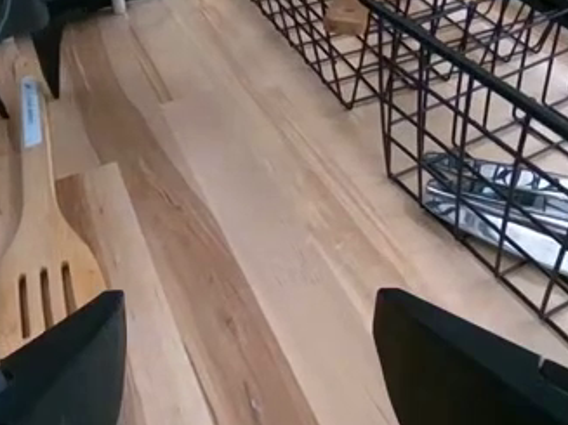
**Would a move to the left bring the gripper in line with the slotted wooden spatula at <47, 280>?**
yes

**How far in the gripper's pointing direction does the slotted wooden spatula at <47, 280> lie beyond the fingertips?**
Still 0.180 m.

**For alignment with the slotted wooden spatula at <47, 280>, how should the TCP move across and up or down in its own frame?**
It's 0.099 m left and 0.087 m down.

